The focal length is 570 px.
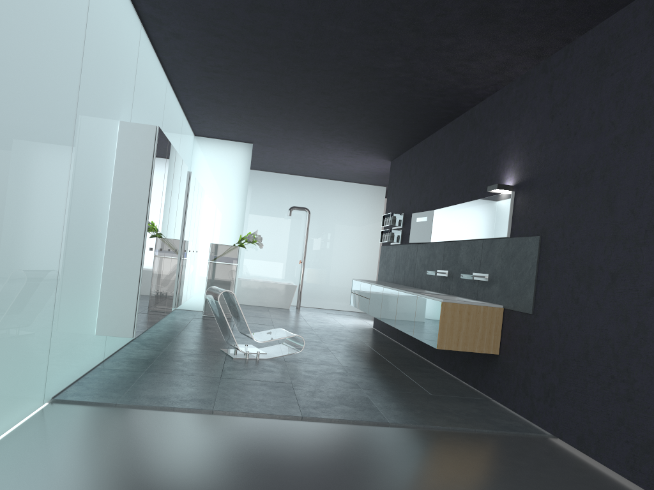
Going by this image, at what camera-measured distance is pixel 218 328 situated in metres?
9.96

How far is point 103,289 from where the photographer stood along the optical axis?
5.80 metres

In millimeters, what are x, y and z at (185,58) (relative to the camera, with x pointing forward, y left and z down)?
(7331, 1831, -2578)

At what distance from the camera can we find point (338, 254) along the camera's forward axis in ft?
54.3

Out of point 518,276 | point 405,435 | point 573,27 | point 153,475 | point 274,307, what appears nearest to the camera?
point 153,475

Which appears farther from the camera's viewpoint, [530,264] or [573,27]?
[530,264]

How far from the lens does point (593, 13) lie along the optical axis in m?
4.97

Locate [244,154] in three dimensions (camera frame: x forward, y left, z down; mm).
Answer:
(12395, 1796, -2262)

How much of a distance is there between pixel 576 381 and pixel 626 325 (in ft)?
2.63

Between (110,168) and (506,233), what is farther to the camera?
(506,233)

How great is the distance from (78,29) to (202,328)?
6.19 metres

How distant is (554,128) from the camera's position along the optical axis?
576 cm

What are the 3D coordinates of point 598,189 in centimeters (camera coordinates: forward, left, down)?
(489, -235, -59)

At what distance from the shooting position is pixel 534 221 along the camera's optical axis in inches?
235

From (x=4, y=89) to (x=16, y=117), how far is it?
233 millimetres

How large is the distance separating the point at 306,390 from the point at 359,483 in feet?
7.72

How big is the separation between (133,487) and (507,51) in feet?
17.7

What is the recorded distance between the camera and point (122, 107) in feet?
19.4

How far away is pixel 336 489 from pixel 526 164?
14.1 feet

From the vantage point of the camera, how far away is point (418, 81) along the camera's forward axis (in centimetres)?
726

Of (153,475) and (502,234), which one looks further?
(502,234)

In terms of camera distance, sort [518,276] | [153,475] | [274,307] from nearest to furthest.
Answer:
[153,475]
[518,276]
[274,307]

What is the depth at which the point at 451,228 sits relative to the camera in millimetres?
8306
